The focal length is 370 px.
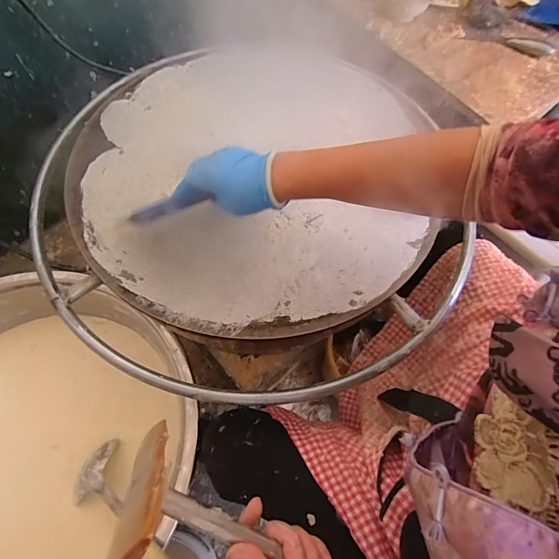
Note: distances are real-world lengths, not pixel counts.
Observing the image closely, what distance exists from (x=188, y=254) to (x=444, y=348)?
409 mm

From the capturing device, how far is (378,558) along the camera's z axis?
15.48 inches

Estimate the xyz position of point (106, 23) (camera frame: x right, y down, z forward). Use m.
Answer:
(-0.420, -0.620, 0.871)

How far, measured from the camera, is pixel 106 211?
530 millimetres

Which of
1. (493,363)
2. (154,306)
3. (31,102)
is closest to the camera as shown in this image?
(493,363)

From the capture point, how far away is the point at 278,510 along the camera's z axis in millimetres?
458

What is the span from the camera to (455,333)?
0.569 meters

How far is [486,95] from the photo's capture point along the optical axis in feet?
2.324

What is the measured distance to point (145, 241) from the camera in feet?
1.677

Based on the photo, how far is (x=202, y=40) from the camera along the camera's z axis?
40.61 inches

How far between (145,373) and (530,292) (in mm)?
566

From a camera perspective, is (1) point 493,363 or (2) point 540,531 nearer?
(2) point 540,531

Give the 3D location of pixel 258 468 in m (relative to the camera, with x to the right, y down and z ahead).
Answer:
(-0.027, 0.240, 0.475)

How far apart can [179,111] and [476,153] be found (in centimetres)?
50.2

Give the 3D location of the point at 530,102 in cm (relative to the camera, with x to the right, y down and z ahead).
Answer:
(48.9, -34.6, 71.6)

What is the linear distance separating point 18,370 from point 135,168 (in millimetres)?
435

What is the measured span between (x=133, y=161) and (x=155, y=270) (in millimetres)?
206

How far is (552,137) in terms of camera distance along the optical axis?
27.8cm

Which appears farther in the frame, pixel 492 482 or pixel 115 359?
pixel 115 359

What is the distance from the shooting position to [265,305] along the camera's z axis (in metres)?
0.478

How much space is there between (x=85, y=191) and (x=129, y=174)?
6.8 cm

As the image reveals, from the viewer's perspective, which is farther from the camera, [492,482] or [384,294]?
[384,294]

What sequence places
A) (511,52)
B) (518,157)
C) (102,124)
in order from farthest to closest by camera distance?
(511,52) > (102,124) > (518,157)
